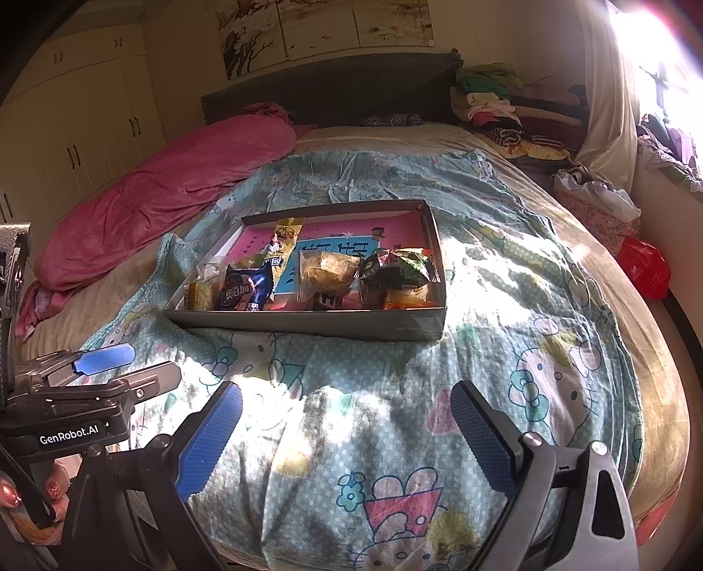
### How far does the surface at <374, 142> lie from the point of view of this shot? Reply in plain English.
Close to 95 centimeters.

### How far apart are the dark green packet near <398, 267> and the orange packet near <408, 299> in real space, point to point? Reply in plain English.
Roughly 3 centimeters in a straight line.

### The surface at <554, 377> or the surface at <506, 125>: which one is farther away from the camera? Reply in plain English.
The surface at <506, 125> is more distant.

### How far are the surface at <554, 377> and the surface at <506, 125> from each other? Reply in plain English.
Straight line: 164 centimeters.

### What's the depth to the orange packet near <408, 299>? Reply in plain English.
22 centimeters or so.

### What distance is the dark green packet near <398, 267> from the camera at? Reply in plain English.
About 22 centimeters from the camera.

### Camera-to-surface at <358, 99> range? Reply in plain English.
I'd say 156 centimeters.

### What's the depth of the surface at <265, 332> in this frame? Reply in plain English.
Close to 25 centimeters.

